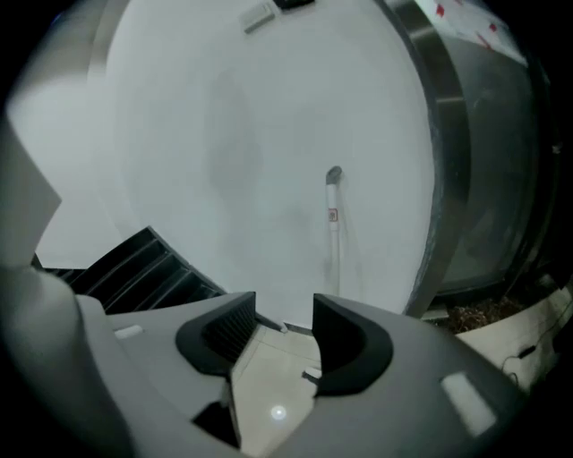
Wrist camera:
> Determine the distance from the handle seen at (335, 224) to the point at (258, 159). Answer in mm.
Best guess: 250 millimetres.
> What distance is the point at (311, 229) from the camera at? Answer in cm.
Depth: 36.1 centimetres.
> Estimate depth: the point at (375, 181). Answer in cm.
Around 24.7 centimetres.
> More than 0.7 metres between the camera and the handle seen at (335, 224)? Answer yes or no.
no
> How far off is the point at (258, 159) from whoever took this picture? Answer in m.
Its depth is about 0.318 metres.
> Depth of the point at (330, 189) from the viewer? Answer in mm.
Somewhere near 284 millimetres.
